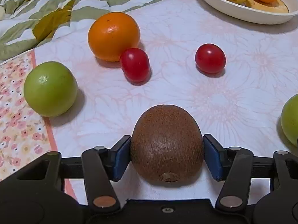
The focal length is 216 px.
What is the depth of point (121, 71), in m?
0.230
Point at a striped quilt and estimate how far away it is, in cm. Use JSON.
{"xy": [39, 6], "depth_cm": 70.6}
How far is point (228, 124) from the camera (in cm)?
18.8
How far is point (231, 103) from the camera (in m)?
0.203
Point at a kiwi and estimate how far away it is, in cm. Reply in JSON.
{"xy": [167, 145], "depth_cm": 12.8}
